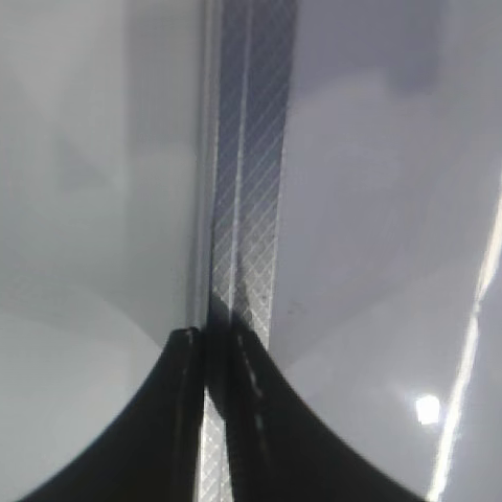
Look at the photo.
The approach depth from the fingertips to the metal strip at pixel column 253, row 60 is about 23 mm.
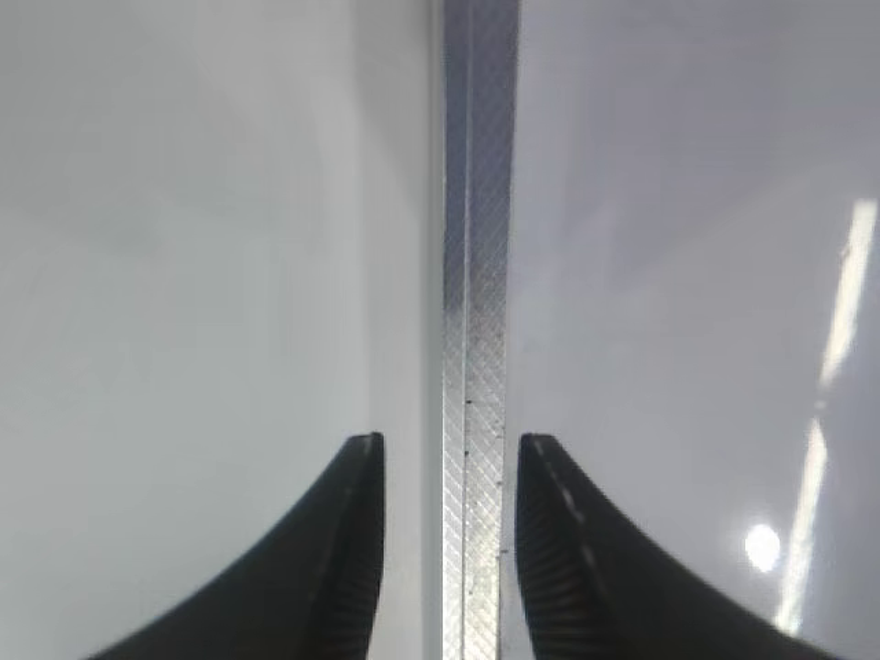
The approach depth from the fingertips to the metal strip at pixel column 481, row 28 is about 71 mm.
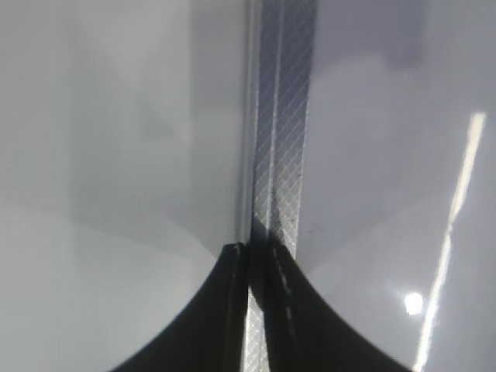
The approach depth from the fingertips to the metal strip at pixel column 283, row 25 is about 22 mm.
